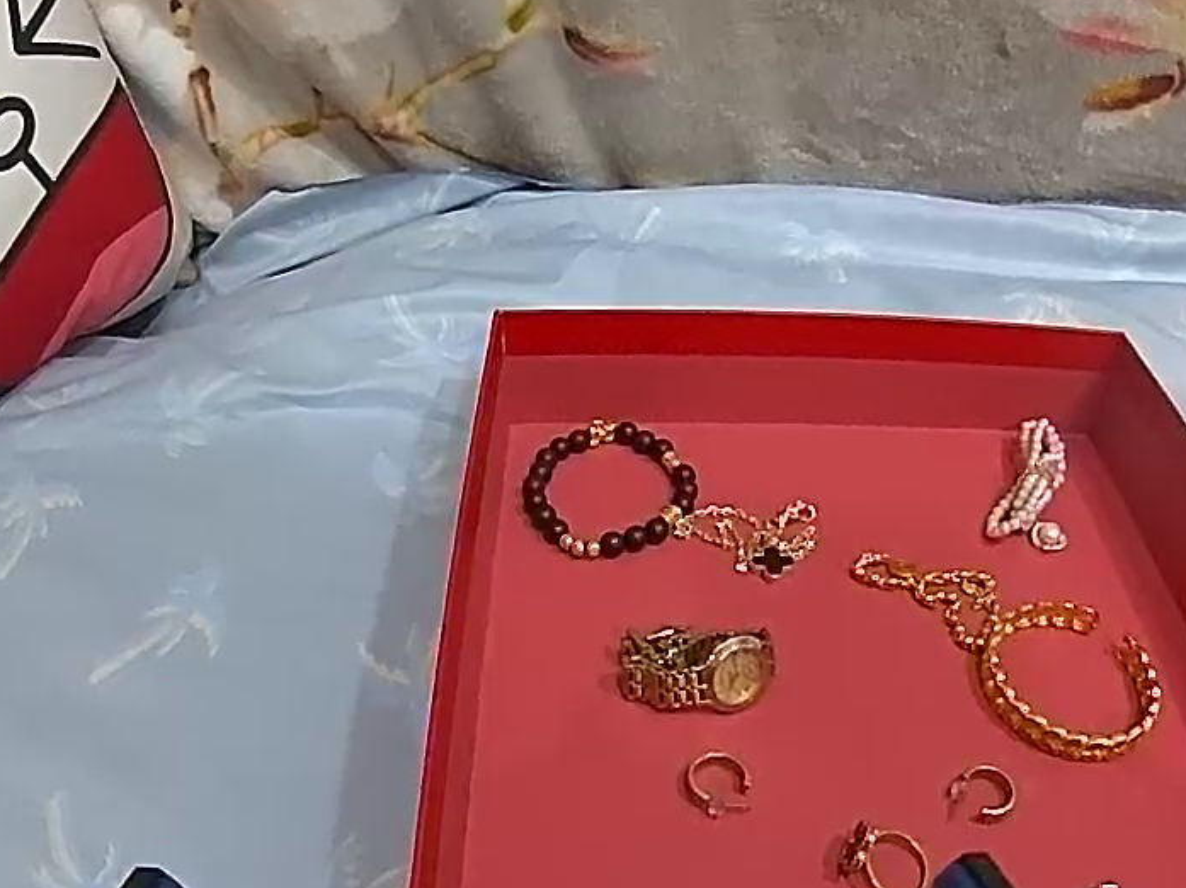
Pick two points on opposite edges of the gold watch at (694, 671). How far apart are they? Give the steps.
True span: about 4.3 cm
Edges: (617, 669), (770, 673)
Span in pixels = sqrt((770 - 617)^2 + (673 - 669)^2) = 153 px
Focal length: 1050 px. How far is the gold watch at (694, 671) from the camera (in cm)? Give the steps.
Depth = focal length * true span / span in pixels = 1050 * 4.3 / 153 = 29.5 cm
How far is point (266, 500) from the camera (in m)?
0.36
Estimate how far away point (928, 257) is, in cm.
44.7
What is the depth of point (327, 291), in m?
0.44
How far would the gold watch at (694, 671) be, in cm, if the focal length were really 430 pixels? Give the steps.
Depth = focal length * true span / span in pixels = 430 * 4.3 / 153 = 12.1 cm
